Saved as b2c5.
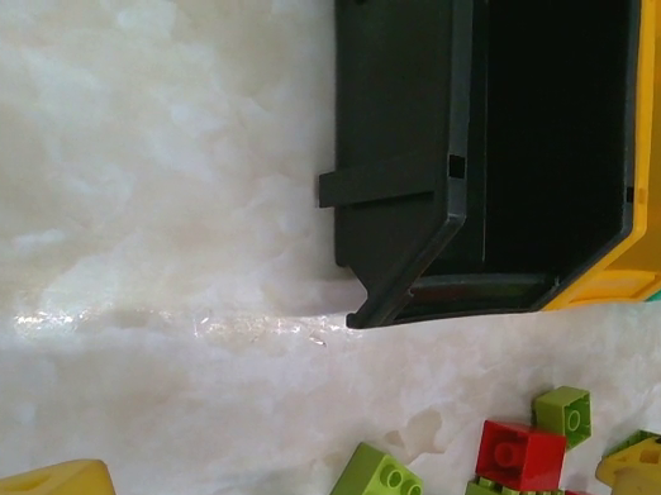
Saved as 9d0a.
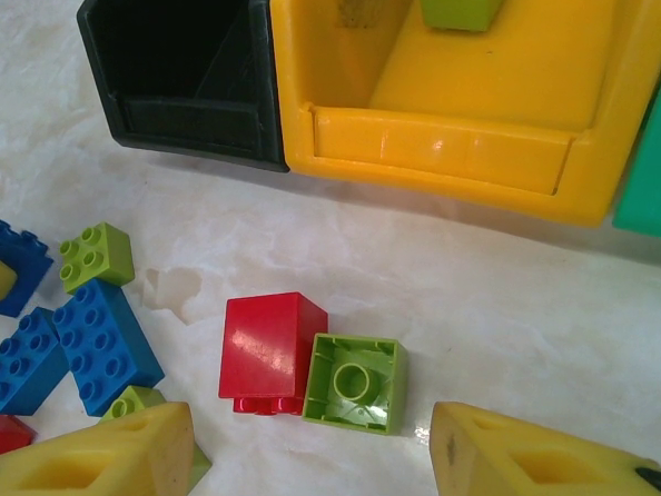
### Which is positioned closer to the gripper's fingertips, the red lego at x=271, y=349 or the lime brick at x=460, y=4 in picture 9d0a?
the red lego

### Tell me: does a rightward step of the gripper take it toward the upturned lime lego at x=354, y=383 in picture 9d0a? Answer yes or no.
yes

